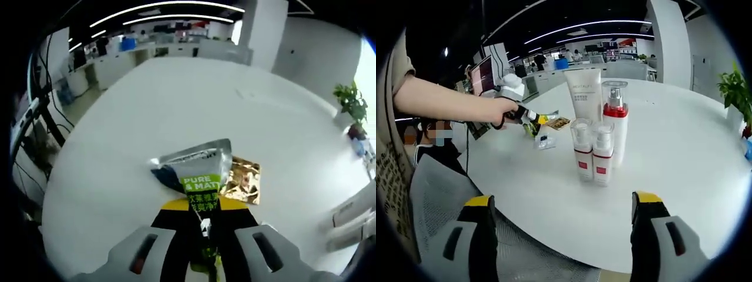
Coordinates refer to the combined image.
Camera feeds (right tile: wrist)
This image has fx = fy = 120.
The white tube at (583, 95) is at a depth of 18.9 centimetres.
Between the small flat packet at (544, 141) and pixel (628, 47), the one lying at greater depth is pixel (628, 47).
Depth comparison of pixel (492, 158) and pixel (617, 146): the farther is pixel (492, 158).
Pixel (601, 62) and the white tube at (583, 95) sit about 318.7 centimetres from each other.
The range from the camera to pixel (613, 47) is 319.1 centimetres.
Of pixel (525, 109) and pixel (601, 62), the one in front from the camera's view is pixel (525, 109).
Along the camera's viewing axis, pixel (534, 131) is 38.5 centimetres out.
